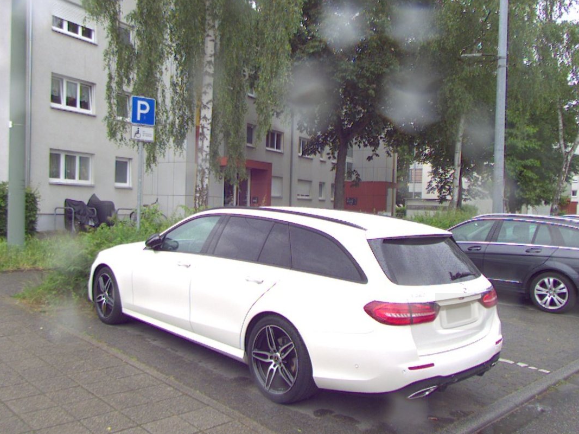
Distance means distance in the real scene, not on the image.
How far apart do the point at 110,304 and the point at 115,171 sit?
631 inches

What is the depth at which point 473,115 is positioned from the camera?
24.3 metres

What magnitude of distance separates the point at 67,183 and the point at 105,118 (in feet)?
28.2

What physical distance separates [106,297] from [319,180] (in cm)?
3150

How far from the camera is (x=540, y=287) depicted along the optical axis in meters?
8.88

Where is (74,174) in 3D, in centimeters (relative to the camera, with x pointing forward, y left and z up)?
(1978, 817, 154)

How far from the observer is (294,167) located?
34.2 metres

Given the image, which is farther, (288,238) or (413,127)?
(413,127)

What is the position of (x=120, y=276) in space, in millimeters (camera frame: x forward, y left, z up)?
(6013, 1934, -656)

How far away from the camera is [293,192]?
34.2 metres

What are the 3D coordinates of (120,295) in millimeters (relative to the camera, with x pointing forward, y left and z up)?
(6041, 1944, -867)

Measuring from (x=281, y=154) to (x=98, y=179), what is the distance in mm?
14266

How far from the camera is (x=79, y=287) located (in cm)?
712

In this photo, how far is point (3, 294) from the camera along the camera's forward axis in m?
7.17

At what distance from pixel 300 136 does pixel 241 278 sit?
31.5 meters

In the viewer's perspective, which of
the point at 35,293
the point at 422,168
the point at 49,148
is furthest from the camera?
the point at 422,168

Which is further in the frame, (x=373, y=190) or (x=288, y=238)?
(x=373, y=190)

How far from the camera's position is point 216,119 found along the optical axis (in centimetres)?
1444

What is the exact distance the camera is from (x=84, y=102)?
21.4 m

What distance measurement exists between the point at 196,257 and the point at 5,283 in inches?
177

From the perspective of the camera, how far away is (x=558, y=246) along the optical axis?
8.74 metres

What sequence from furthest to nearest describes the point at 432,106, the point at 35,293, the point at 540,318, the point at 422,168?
the point at 422,168
the point at 432,106
the point at 540,318
the point at 35,293

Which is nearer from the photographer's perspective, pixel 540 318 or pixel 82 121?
pixel 540 318
